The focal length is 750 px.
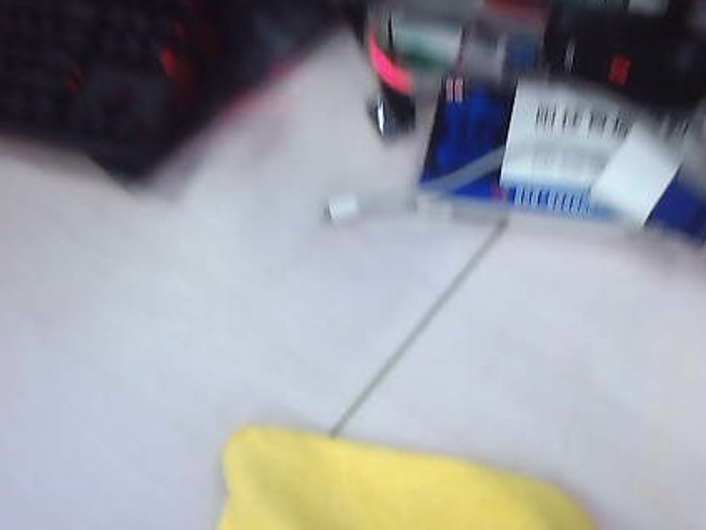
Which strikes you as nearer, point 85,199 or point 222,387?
point 222,387

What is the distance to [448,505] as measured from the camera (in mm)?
409

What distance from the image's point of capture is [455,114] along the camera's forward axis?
52.6 cm

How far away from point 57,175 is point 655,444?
0.46 meters

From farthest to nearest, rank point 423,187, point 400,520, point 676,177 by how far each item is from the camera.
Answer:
1. point 423,187
2. point 676,177
3. point 400,520

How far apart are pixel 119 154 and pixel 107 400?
170 millimetres

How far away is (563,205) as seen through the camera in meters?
0.48

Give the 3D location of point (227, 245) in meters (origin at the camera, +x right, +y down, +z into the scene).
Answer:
(-0.087, -0.013, 0.538)

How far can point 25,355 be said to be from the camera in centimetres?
52.6

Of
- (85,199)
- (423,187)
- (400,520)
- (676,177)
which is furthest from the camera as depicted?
(85,199)

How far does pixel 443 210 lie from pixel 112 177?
0.25 metres

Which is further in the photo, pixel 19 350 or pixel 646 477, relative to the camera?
pixel 19 350

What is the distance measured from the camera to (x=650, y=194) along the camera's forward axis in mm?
458

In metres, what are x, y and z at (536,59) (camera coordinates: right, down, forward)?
(0.130, -0.145, 0.531)

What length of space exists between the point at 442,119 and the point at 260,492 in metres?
0.27

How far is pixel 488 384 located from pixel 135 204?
28.7cm

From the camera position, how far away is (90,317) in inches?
20.87

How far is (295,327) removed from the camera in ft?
1.64

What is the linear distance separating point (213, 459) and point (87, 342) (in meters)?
0.12

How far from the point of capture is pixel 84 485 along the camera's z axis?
0.48 m

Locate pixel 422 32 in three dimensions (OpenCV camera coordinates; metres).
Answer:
(0.051, -0.169, 0.557)

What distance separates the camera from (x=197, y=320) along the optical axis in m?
0.52

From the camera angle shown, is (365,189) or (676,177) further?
(365,189)
